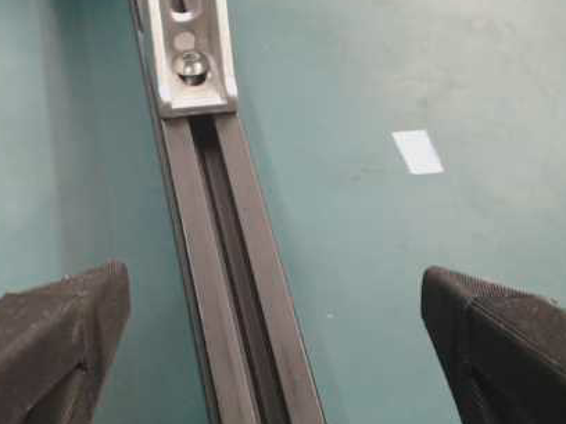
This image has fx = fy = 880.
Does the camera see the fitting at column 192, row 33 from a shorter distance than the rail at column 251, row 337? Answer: no
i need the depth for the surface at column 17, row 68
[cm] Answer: about 26.9 cm
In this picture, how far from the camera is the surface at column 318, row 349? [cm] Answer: about 21.5 cm
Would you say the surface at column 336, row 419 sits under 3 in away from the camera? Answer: no
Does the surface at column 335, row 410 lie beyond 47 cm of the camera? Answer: no
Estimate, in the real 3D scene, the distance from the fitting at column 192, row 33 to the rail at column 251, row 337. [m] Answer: about 0.083 m
